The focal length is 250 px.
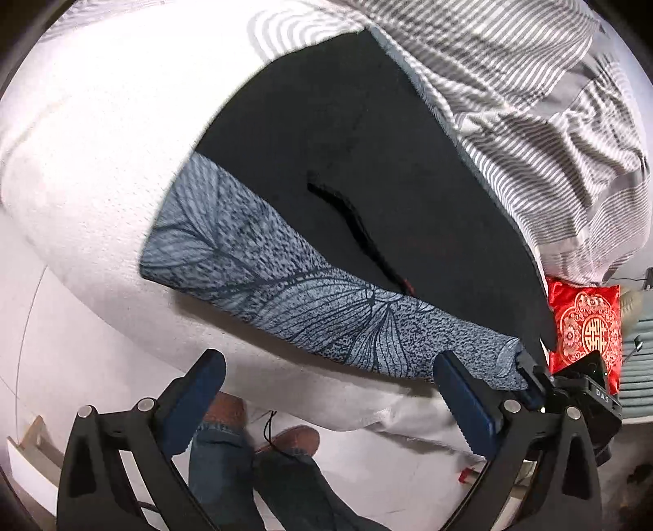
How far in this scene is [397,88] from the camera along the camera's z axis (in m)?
0.196

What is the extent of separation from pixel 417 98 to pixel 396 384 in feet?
0.989

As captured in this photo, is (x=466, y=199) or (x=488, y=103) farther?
(x=488, y=103)

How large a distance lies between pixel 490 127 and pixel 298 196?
0.453 metres

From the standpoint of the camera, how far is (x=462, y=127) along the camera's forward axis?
348 millimetres

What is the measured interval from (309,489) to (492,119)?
0.770 meters

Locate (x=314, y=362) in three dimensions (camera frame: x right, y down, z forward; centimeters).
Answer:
(-0.9, 5.5, 16.0)

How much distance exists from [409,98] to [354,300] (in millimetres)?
236

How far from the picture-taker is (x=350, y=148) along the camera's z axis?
0.139m

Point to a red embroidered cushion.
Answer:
(588, 331)

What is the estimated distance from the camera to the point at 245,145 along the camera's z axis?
0.100 metres

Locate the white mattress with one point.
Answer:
(102, 184)

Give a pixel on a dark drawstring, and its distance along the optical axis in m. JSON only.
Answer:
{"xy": [355, 228], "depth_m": 0.138}

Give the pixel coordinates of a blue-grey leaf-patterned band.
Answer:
(285,286)

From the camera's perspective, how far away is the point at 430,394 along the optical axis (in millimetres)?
212

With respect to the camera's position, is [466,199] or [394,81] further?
[466,199]

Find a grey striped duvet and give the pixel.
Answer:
[530,102]

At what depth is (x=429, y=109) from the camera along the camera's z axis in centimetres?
24.1

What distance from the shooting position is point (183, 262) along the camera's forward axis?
82 mm

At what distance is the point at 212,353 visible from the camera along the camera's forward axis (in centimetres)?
8.9

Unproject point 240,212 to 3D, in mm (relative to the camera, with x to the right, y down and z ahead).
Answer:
(-36, -26, 95)

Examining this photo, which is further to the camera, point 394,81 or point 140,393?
point 140,393
